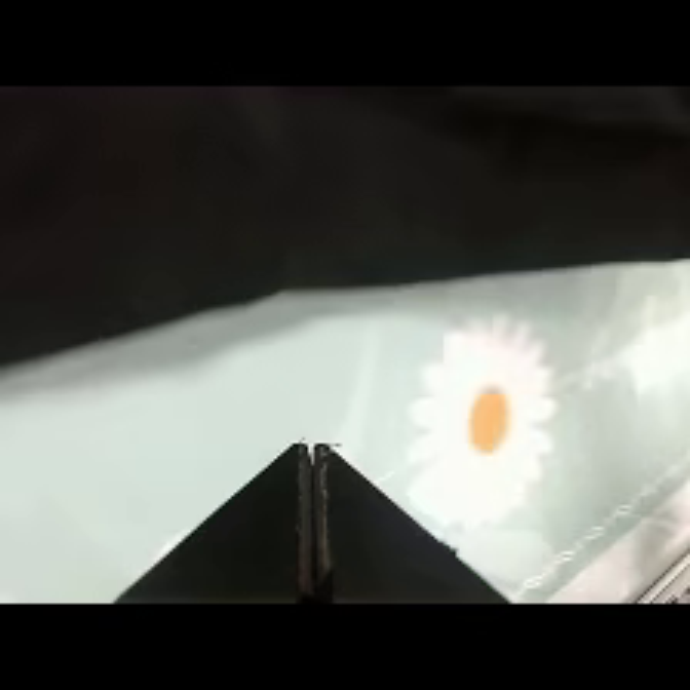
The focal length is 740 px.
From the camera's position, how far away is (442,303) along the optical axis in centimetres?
38.8

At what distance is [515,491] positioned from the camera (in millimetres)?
436

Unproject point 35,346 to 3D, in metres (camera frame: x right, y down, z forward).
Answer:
(-0.100, -0.004, 0.259)

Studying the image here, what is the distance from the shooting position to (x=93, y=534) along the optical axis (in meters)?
0.277

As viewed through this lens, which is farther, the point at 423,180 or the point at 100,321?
the point at 423,180

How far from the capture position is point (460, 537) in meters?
0.407

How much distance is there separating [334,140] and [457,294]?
11.2 centimetres

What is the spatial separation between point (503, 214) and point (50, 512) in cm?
28.0

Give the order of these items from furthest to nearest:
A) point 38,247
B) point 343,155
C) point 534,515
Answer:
point 534,515, point 343,155, point 38,247

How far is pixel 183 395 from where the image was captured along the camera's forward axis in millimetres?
297

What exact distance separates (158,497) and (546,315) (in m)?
0.265

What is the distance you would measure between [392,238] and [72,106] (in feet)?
0.530

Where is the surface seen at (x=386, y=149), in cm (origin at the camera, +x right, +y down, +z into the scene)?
(3.1, -9.9, 35.2)

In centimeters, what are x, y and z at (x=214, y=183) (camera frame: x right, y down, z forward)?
(-4.3, -7.0, 29.6)

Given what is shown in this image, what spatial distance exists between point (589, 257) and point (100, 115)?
32.0cm

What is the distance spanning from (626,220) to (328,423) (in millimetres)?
266

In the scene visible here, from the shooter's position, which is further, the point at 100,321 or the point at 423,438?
the point at 423,438

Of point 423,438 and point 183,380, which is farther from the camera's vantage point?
point 423,438

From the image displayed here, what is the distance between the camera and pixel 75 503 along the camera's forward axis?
27.2 centimetres

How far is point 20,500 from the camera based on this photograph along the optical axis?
259 millimetres

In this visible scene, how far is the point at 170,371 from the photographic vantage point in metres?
0.293

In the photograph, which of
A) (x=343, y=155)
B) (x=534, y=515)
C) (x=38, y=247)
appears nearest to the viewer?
(x=38, y=247)

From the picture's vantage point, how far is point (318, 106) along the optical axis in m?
0.325
